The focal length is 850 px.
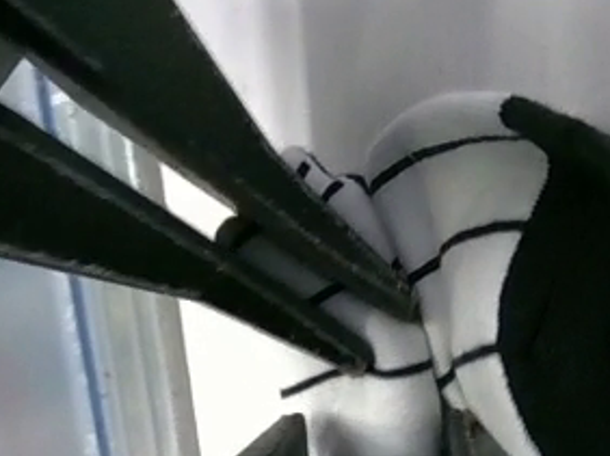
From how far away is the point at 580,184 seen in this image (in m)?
0.109

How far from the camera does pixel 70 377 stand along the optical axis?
0.349 metres

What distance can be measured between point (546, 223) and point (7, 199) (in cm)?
6.7

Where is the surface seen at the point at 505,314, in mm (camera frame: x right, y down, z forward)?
(28, 12, 118)

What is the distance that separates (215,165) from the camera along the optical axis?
0.376 feet

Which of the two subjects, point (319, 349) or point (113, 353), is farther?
point (113, 353)

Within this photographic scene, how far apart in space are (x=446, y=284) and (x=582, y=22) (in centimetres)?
4.3

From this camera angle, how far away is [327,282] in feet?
0.450

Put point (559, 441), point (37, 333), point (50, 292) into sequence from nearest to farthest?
point (559, 441) < point (50, 292) < point (37, 333)

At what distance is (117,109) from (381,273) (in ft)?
0.157

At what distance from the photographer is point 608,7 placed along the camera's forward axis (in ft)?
0.386

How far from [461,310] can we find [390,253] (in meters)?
0.022

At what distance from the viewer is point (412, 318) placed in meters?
0.138

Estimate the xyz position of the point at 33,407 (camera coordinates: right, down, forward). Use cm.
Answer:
(-12.9, 8.6, 41.6)

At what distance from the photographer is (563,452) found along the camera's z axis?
108 mm

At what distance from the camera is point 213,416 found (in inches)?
9.81

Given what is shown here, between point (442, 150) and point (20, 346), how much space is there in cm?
32.8

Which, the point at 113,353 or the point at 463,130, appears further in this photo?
the point at 113,353

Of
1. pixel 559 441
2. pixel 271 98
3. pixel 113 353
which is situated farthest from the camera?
pixel 113 353

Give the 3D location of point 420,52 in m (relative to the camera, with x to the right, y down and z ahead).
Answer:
(0.021, -0.030, 0.152)

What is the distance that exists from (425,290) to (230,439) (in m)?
0.123

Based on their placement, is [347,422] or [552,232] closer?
[552,232]

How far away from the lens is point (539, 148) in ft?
0.376
